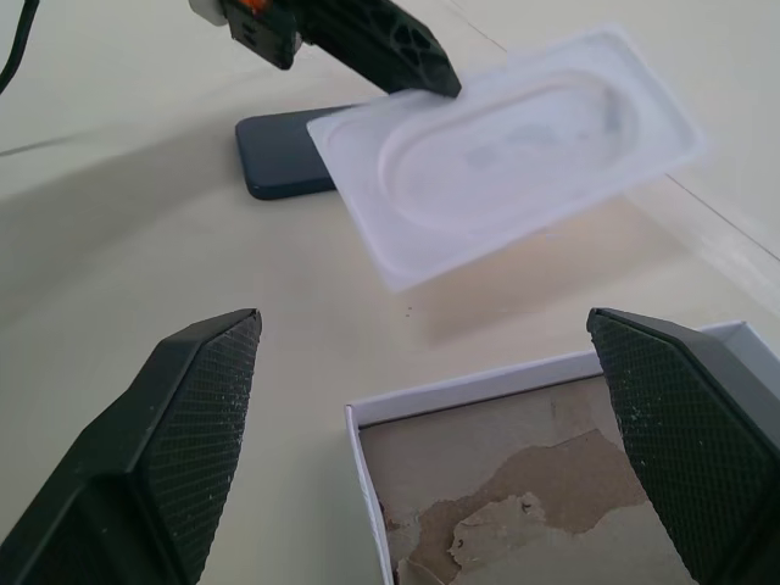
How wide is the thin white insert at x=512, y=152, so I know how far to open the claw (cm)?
Width-wise, the thin white insert at x=512, y=152 comes in at 7.9 cm.

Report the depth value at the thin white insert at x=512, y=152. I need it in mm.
Measured from the camera, the thin white insert at x=512, y=152 is 221 mm away.

